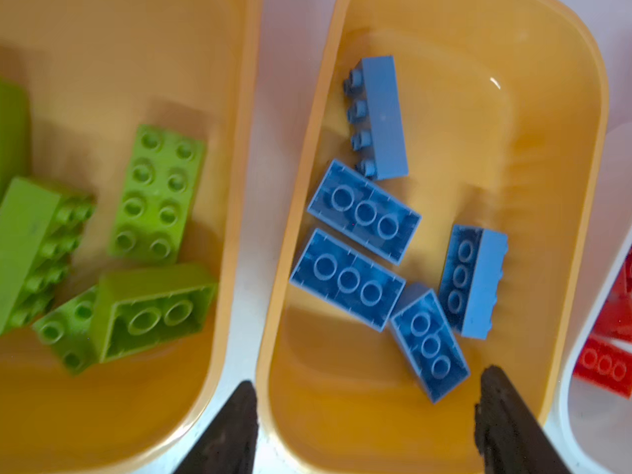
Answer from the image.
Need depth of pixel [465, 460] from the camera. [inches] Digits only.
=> 3
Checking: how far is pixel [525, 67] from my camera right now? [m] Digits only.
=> 0.20
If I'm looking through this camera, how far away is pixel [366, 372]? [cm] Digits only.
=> 23
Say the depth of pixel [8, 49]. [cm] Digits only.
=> 18
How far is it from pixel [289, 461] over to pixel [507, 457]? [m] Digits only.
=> 0.12
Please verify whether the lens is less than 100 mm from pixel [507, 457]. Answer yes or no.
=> yes
